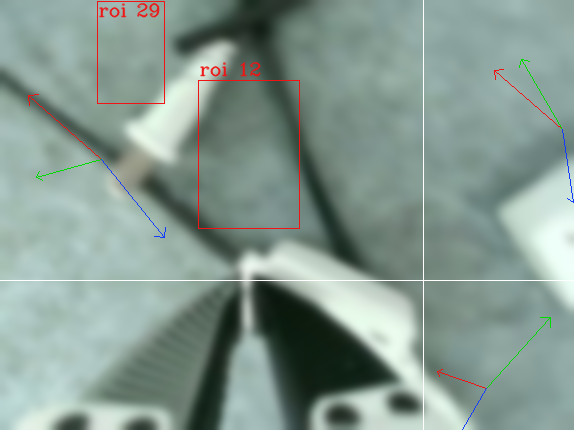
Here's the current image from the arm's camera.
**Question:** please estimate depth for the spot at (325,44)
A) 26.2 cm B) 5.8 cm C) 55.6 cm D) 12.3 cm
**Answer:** D)

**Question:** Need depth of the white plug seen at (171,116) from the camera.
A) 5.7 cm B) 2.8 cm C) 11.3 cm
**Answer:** C)

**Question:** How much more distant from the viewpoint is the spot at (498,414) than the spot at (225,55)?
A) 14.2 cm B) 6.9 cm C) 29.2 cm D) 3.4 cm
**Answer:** D)

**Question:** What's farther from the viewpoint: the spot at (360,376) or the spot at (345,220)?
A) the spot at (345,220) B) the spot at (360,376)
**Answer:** A)

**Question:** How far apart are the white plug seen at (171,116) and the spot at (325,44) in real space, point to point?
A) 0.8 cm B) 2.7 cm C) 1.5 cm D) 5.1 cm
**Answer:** D)

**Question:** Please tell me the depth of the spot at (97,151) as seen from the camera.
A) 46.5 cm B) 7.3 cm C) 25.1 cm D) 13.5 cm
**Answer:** D)

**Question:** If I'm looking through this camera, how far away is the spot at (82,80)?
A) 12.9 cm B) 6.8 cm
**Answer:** A)

